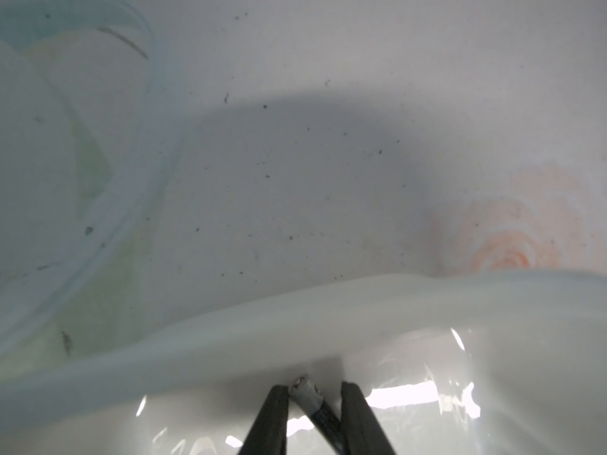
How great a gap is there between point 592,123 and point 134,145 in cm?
16.7

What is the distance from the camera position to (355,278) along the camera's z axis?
0.308 feet

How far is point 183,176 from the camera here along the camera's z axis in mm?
93

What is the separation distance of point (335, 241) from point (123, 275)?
0.077 m

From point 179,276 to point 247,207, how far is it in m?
0.034

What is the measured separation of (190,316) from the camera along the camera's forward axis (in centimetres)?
9.4

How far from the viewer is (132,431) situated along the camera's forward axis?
97mm

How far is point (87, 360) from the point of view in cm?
9.5

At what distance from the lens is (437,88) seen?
0.302 ft

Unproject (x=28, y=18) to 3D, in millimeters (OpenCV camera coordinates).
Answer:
(-91, -65, 92)

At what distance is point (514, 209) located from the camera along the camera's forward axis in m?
0.093

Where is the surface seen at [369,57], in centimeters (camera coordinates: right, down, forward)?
(2.4, -5.6, 9.2)

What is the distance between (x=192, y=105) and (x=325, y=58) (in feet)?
0.160

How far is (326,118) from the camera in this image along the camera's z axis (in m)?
0.093

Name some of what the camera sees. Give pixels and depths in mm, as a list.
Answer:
- silver-and-black battery (307,393): 90 mm
